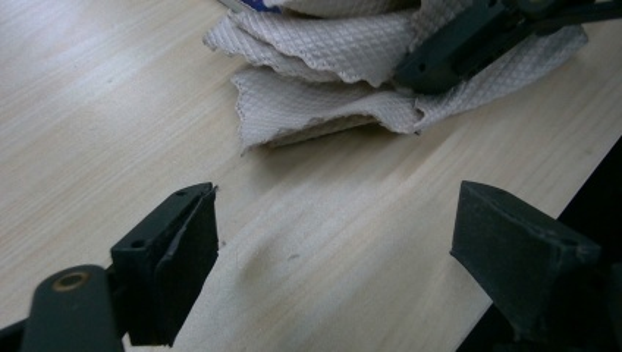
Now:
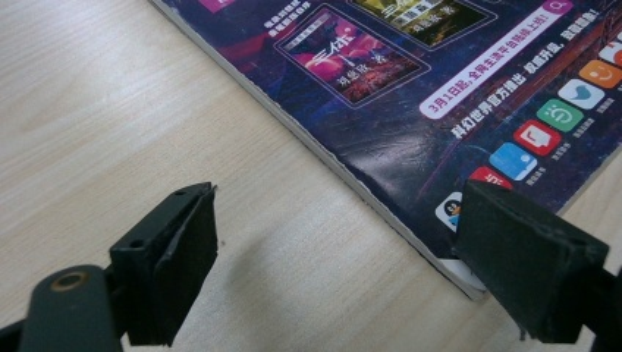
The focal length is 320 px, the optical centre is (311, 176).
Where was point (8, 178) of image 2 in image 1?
[39, 93]
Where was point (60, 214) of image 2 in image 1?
[92, 114]
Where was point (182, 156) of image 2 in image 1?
[188, 64]
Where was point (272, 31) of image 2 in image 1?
out of view
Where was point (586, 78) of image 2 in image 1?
out of view
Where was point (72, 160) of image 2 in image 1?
[93, 75]
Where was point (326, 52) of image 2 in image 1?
out of view
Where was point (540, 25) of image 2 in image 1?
out of view
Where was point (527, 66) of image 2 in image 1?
out of view
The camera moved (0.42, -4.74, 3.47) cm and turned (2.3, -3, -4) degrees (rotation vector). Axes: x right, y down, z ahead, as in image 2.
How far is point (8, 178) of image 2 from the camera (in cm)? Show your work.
In image 1: (39, 93)
Lens distortion: small
Without the rotation = (39, 93) rotated by (-2.3, 3, 4) degrees = (75, 92)
Parallax in y = 92 - 178 = -86 px
Pixels from centre = 92 - 176 = -84 px
Depth = (focal length × move down - pixels from centre × move ahead) / parallax = (320 × (-4.74) - (-84) × 3.47) / (-86) = (-1516.8 - (-291.48)) / (-86) = -1225.32 / (-86) = 14.2 cm
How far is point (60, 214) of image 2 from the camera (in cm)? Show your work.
In image 1: (92, 114)
Lens distortion: small
Without the rotation = (92, 114) rotated by (-2.3, 3, 4) degrees = (121, 115)
Parallax in y = 115 - 214 = -99 px
Pixels from centre = 115 - 176 = -61 px
Depth = (focal length × move down - pixels from centre × move ahead) / parallax = (320 × (-4.74) - (-61) × 3.47) / (-99) = (-1516.8 - (-211.67)) / (-99) = -1305.13 / (-99) = 13.2 cm
